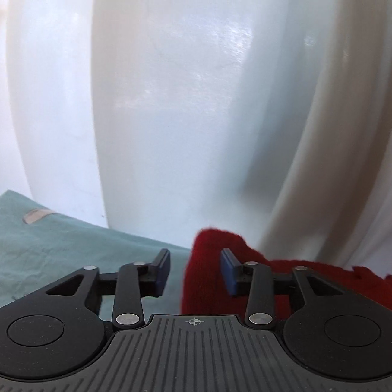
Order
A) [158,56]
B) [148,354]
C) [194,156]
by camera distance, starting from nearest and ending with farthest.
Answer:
[148,354], [158,56], [194,156]

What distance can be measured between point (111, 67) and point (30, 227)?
254 millimetres

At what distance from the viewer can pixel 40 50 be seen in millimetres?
193

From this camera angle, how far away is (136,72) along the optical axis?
0.21 meters

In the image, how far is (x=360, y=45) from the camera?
0.13m

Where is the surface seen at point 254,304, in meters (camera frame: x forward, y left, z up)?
(0.068, -0.019, -0.036)

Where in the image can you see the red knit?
(205, 271)

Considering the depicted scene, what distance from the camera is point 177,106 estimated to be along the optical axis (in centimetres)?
22.2

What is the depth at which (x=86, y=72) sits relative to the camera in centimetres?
20.9

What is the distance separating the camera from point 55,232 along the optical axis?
27.5 cm

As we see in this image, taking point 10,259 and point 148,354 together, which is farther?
point 10,259

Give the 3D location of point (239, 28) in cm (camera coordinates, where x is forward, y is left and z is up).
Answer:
(16.4, -4.0, 15.3)

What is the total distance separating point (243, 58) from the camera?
7.18 inches

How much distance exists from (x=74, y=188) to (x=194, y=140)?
0.639 feet

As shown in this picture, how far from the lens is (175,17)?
168 mm

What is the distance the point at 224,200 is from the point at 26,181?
34.2 centimetres

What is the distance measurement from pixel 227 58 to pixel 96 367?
0.23m

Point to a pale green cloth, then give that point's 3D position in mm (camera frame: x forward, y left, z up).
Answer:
(27, 256), at (230, 220, -78)

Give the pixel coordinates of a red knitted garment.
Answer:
(366, 284)

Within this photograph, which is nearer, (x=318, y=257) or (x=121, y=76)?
(x=121, y=76)
